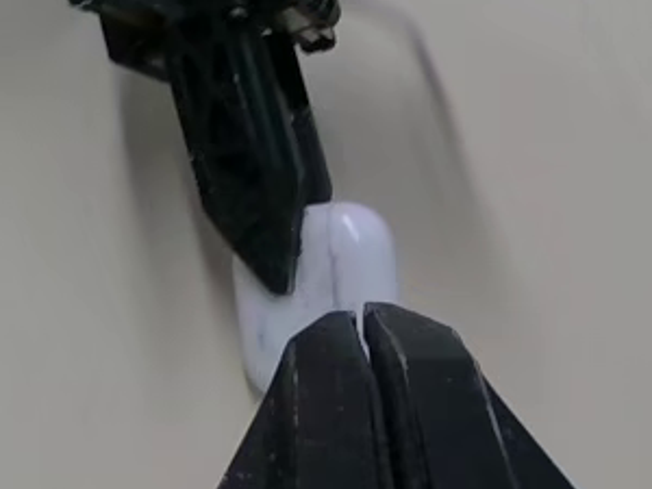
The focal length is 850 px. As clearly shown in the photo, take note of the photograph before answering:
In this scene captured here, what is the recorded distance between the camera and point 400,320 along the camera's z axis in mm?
86

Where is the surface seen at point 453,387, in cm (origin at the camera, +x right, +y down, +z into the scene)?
(1.1, 1.3, 7.5)

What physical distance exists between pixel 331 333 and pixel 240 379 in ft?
0.524

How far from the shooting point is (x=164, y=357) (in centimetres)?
23.6

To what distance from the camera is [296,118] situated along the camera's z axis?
0.232 metres

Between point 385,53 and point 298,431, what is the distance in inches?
11.02

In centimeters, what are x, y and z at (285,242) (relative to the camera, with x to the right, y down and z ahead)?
(-1.1, -0.1, 21.8)

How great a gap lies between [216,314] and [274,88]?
0.228 feet

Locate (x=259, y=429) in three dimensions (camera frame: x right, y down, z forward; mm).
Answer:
(-6, 17, 76)

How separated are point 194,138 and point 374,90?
0.115 m

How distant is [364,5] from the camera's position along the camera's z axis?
344 mm

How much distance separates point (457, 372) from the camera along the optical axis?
3.04 inches

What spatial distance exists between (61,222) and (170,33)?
6.9 centimetres

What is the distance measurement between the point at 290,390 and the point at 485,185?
24.6cm

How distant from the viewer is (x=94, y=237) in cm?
25.2

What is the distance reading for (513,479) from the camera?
0.218ft

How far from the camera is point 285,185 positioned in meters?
0.217

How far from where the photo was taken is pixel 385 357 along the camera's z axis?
0.080 m
